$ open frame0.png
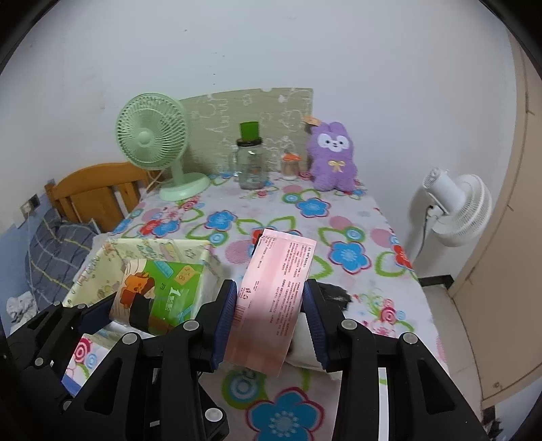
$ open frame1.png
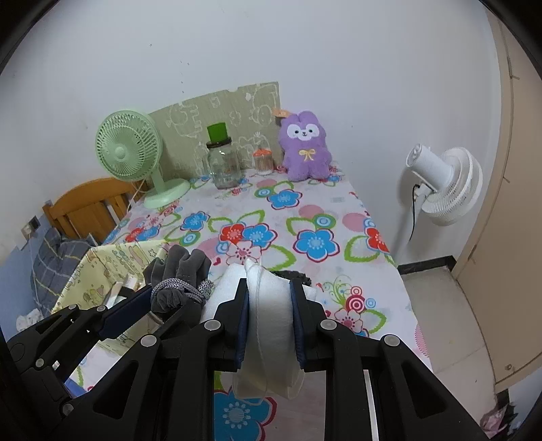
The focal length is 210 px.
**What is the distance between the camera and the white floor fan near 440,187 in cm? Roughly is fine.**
~49 cm

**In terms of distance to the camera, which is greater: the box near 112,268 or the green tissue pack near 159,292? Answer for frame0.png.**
the box

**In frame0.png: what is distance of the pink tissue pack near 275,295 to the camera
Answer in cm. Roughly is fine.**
~12 cm

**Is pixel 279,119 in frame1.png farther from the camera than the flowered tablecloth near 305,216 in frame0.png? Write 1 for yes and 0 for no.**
1

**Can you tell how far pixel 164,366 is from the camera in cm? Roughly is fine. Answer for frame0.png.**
~5 cm

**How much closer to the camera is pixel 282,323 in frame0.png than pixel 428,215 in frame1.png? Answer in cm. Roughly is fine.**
44 cm

